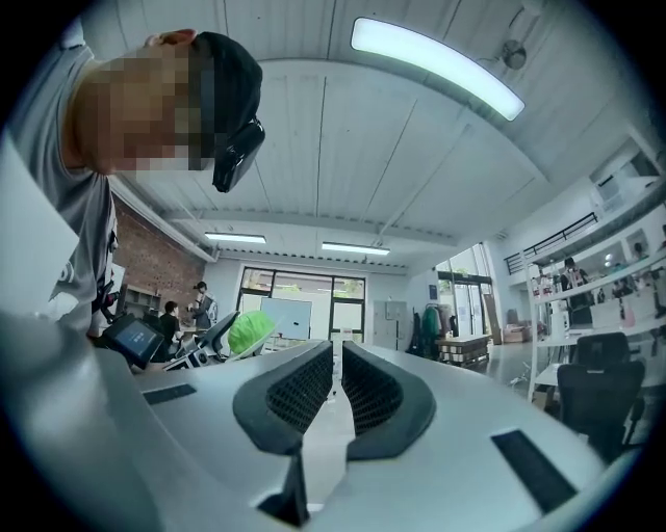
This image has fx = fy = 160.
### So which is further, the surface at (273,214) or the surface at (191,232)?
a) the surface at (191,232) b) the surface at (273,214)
a

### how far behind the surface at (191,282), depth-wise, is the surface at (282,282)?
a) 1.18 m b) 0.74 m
a

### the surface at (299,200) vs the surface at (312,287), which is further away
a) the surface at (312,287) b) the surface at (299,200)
a

